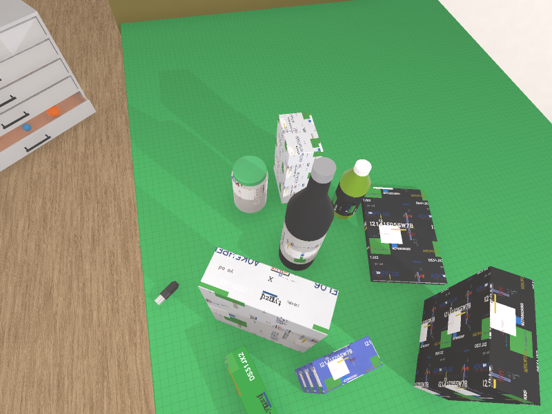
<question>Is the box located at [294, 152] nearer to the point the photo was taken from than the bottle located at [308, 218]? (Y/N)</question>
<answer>N</answer>
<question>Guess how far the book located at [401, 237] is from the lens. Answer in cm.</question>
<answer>68.8</answer>
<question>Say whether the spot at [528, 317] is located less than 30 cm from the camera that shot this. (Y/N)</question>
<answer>N</answer>
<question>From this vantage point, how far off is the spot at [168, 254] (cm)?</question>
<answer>65.1</answer>
